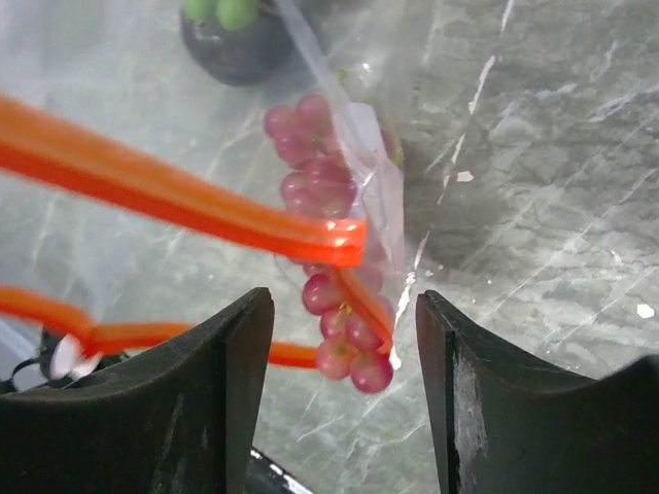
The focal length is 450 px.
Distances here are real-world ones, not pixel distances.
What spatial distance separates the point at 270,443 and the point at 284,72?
10.68 inches

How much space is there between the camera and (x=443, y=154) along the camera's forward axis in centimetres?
24.6

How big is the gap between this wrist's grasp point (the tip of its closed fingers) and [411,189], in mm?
129

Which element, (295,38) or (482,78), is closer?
(482,78)

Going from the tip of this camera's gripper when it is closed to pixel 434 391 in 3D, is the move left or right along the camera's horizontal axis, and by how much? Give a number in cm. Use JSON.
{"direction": "right", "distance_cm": 2.3}

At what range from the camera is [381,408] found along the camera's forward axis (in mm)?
293

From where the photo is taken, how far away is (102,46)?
372 millimetres

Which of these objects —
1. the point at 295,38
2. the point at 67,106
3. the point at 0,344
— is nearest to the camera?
the point at 295,38

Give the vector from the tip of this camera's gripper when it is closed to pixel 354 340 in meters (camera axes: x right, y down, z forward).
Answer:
(0.006, 0.019, 0.029)

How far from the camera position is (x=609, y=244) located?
8.31 inches

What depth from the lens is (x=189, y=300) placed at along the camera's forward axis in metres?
0.37

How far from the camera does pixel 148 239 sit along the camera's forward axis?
381 mm

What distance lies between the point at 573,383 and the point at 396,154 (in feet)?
0.68

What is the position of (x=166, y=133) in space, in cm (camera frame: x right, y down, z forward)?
(-12.5, -8.8, 35.1)

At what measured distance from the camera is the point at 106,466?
5.9cm

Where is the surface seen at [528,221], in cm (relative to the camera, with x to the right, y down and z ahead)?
(10.5, -1.3, 22.9)

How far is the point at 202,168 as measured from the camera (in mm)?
338

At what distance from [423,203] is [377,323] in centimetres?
10.4

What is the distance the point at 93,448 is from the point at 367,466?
0.29 m

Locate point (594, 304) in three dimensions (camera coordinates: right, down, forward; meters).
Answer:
(0.136, 0.029, 0.219)

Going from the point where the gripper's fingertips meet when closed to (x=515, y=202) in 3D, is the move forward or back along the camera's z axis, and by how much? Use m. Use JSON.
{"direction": "forward", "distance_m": 0.081}

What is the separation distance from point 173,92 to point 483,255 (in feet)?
0.84

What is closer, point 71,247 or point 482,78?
point 482,78

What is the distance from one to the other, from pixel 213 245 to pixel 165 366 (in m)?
0.27

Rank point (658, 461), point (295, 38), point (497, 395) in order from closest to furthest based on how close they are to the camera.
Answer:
point (658, 461)
point (497, 395)
point (295, 38)

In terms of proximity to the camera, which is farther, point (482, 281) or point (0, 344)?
point (0, 344)

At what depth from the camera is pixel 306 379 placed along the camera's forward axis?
12.62 inches
